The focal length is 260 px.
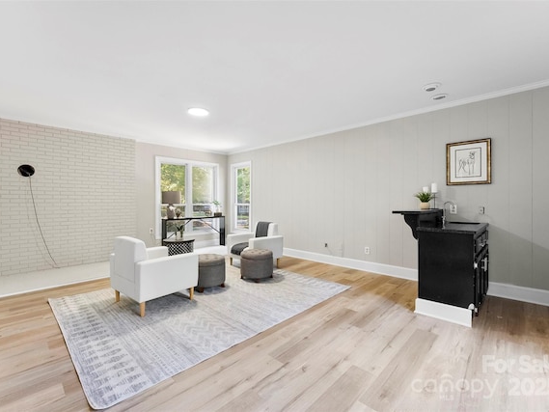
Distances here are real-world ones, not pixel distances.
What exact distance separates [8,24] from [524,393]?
447 cm

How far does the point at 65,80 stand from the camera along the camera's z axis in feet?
9.55

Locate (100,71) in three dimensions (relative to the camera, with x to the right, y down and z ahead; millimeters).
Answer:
(-1797, -1386, 2710)

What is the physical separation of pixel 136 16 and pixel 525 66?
3.62m

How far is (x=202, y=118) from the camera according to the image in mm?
4243

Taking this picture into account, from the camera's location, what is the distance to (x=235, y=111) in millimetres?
3948

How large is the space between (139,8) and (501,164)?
415 centimetres

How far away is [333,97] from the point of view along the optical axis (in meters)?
3.47

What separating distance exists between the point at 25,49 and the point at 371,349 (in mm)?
3977

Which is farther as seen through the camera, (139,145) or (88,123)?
(139,145)

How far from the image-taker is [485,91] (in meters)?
3.25

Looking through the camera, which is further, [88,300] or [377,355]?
[88,300]

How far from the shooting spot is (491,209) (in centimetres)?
338

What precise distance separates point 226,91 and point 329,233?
3.17 metres

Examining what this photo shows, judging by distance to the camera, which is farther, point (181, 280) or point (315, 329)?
point (181, 280)

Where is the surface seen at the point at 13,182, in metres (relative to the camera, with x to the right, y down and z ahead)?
(-4.26, -0.38, 4.28)

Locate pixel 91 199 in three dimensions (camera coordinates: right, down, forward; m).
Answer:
(-3.54, -0.13, 5.06)

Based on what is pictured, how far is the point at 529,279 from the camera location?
316 centimetres

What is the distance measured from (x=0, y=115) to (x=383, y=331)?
20.3 ft

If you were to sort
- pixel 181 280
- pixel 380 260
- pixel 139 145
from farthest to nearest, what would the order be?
pixel 139 145 → pixel 380 260 → pixel 181 280

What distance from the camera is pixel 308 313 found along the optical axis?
2.90 m

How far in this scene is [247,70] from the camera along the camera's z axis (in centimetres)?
271

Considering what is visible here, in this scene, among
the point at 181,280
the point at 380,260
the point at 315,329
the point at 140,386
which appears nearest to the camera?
the point at 140,386
